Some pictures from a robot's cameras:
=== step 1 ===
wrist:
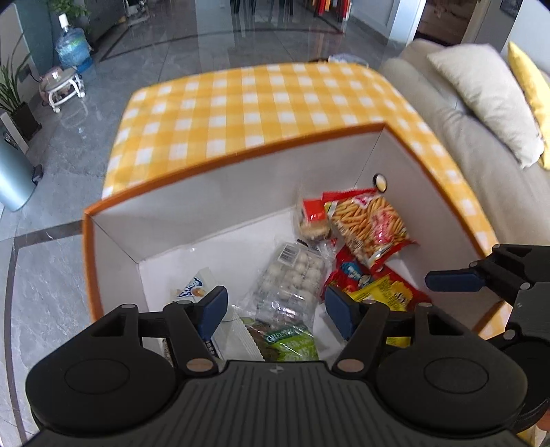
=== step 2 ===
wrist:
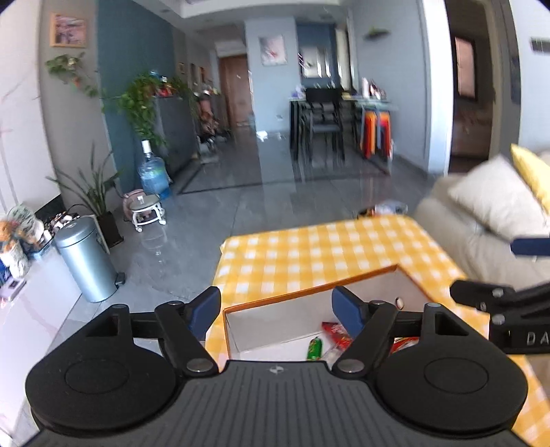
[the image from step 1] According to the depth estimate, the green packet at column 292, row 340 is 19.1 cm from the camera.
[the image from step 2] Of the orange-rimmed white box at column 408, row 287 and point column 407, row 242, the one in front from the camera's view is the orange-rimmed white box at column 408, row 287.
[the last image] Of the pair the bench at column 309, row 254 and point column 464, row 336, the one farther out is the bench at column 309, row 254.
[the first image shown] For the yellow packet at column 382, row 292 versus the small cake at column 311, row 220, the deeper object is the small cake.
